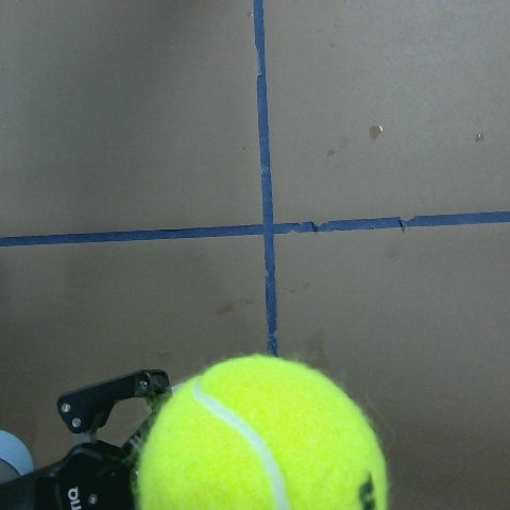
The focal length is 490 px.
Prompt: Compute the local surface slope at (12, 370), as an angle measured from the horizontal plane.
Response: 0°

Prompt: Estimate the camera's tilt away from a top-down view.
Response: 9°

